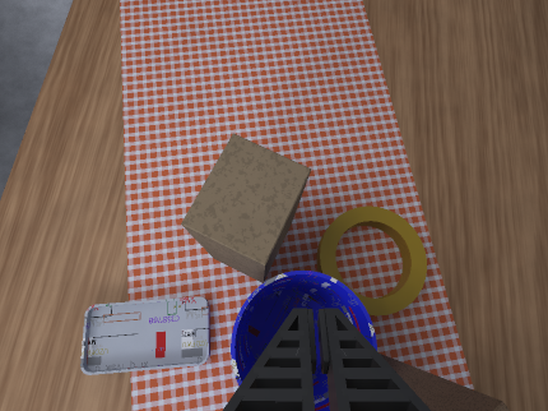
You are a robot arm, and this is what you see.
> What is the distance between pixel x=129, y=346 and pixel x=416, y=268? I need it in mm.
288 mm
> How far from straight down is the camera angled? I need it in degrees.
15 deg
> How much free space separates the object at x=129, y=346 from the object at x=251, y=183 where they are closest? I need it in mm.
38 mm
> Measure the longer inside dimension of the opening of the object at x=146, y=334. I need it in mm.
112 mm
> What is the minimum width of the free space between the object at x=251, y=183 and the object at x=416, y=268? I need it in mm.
35 mm
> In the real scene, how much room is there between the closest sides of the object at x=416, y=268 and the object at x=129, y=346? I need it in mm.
115 mm
